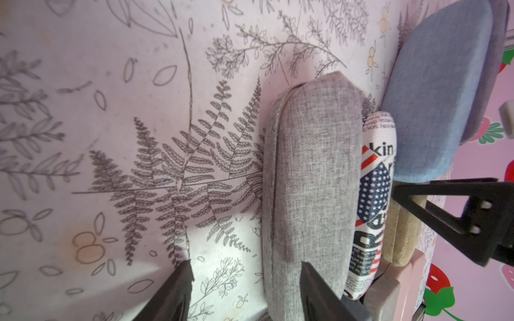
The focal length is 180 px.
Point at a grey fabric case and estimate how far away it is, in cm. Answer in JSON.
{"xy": [313, 147], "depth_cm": 9.4}
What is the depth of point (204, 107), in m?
0.090
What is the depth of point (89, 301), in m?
0.076
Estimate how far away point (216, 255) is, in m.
0.107
